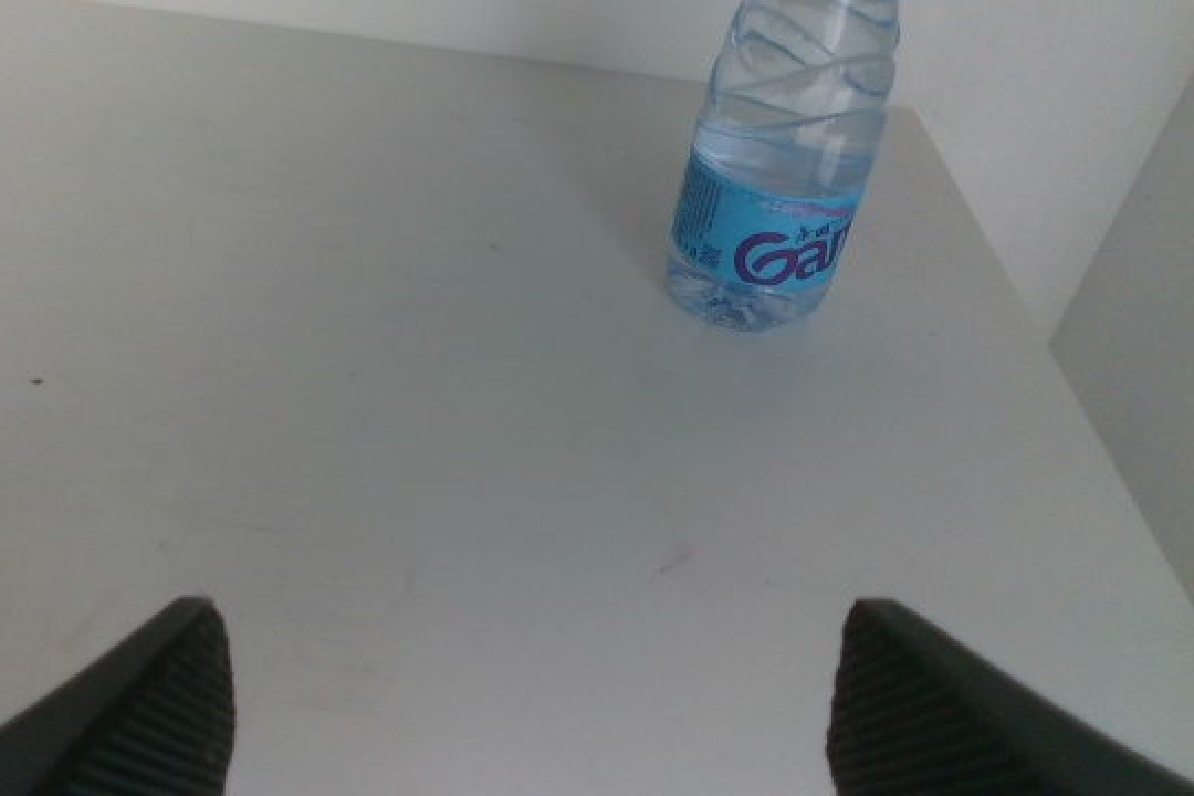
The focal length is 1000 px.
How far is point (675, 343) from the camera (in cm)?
39.2
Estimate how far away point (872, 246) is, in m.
0.471
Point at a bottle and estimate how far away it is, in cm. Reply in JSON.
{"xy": [803, 74], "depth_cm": 34.3}
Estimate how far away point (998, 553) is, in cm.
32.2
